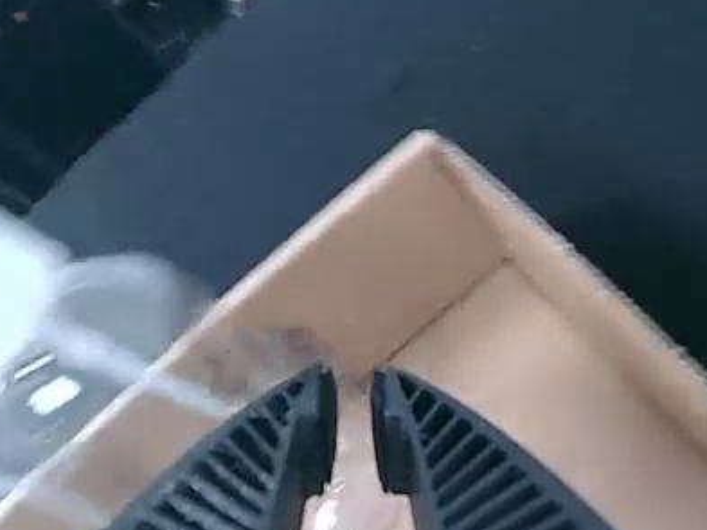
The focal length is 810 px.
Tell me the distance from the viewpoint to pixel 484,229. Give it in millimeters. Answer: roughly 201 mm
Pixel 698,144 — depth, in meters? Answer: roughly 0.198 m
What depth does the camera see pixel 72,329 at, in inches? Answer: roughly 5.6 in
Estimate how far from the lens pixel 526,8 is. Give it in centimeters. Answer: roughly 25.5 cm
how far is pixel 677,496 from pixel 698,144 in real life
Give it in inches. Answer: roughly 3.5 in
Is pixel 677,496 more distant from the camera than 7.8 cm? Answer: yes
